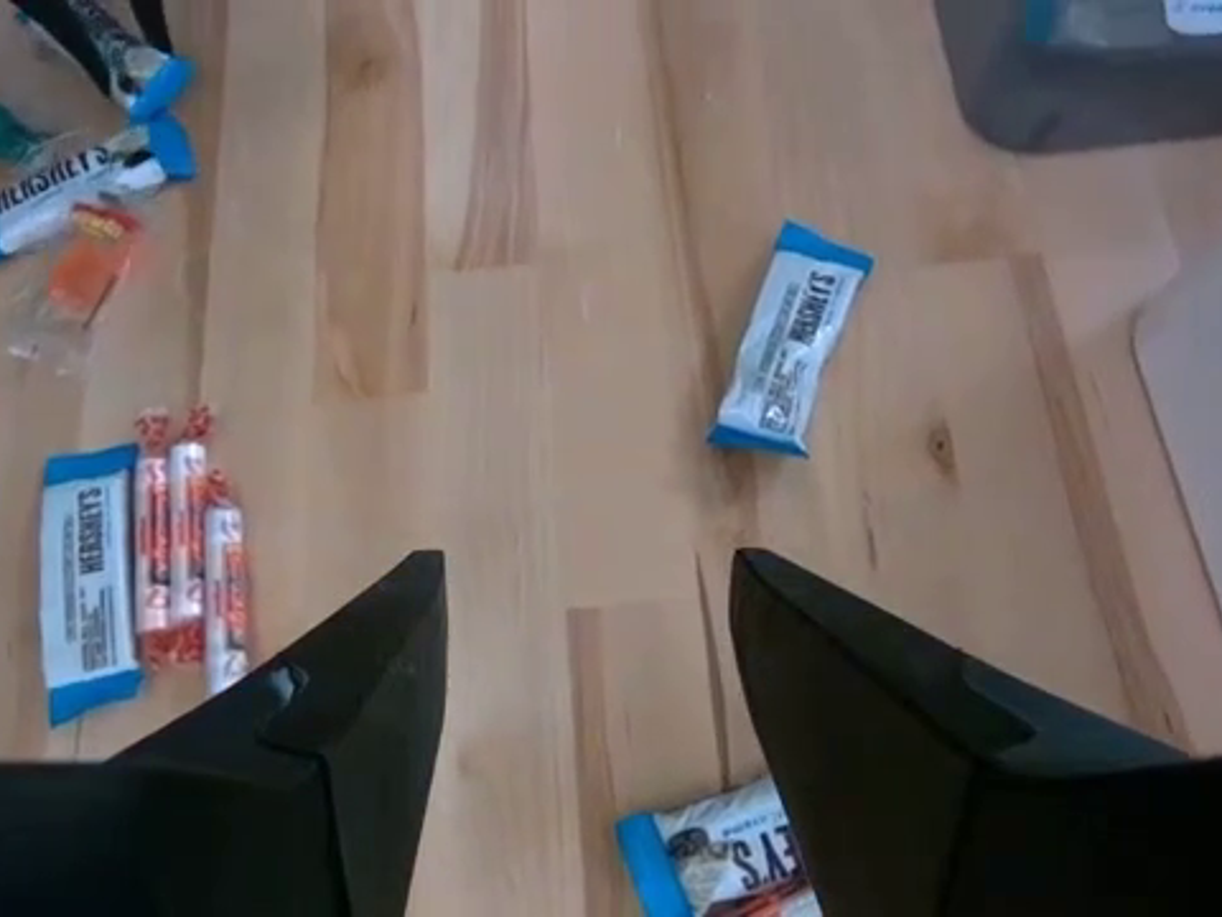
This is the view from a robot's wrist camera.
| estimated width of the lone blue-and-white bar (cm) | 2.8 |
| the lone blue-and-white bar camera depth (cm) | 27.4 |
